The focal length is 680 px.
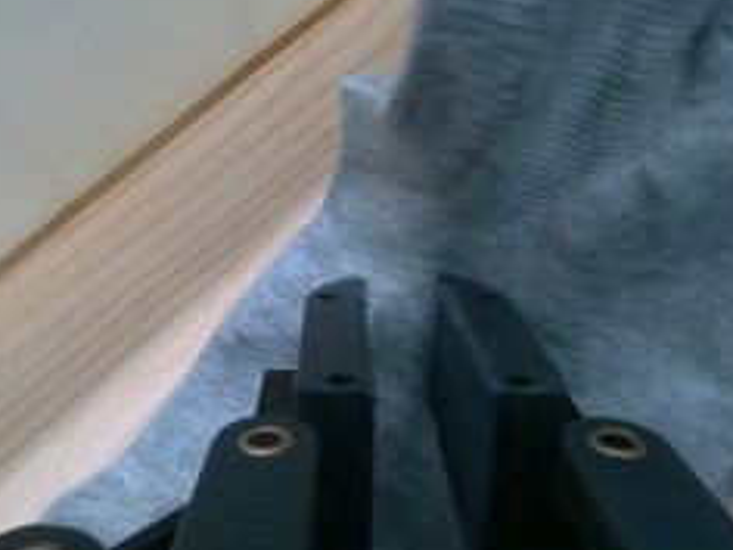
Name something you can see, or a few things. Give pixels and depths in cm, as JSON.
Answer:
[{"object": "sock", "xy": [638, 237], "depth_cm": 10.4}]

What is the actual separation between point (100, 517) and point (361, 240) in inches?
2.42

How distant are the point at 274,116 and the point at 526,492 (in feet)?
0.365

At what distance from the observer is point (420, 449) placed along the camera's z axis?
0.095 metres

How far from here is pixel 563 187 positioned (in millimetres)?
111

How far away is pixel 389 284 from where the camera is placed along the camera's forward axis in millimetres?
113

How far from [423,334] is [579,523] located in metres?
0.047

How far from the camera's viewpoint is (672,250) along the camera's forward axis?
0.335 ft

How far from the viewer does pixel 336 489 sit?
0.240ft

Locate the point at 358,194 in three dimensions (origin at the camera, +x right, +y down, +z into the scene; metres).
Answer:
(-0.002, -0.015, 0.128)

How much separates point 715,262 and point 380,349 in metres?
0.051

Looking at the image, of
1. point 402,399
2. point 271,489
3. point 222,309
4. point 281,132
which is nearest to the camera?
point 271,489

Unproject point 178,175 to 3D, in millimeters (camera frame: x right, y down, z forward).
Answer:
(-43, -23, 152)

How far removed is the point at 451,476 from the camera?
0.088m

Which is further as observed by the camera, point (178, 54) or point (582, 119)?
point (178, 54)

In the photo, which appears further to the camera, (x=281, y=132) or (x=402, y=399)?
(x=281, y=132)

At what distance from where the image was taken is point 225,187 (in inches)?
5.82

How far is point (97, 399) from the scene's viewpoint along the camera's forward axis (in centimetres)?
12.4
